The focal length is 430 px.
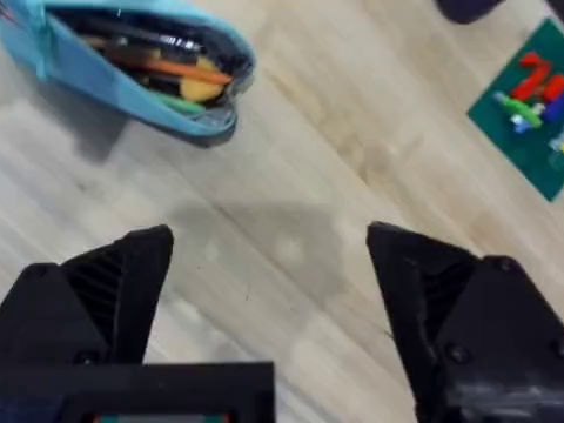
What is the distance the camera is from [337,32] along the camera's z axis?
18.30 inches

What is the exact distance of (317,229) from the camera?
476mm

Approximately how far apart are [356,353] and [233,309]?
0.500 ft

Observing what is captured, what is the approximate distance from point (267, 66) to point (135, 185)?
18.4 cm

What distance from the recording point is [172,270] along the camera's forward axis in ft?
1.45

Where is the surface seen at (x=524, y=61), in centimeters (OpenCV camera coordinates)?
(28.4, -17.6, 51.1)

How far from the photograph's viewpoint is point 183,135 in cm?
43.6

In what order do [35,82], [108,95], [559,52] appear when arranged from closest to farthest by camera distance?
[108,95], [35,82], [559,52]

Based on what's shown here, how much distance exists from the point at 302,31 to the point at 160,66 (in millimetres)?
161

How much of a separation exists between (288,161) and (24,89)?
0.877 feet

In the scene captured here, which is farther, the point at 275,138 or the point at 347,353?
the point at 347,353

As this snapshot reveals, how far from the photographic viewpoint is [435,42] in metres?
0.49

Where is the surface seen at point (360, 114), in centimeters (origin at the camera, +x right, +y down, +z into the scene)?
(8.6, -10.8, 47.8)

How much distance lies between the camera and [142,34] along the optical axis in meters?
0.38

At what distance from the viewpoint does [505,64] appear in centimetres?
51.6

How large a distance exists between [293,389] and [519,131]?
1.272 feet

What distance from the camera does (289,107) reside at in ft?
1.51

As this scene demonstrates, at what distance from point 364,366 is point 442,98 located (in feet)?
1.05

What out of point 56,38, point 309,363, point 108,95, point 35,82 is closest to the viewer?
point 56,38

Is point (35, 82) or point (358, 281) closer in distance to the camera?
point (35, 82)

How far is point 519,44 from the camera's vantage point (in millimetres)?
518

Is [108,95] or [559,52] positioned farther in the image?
[559,52]

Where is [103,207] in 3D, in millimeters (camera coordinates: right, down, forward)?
(-178, -4, 423)
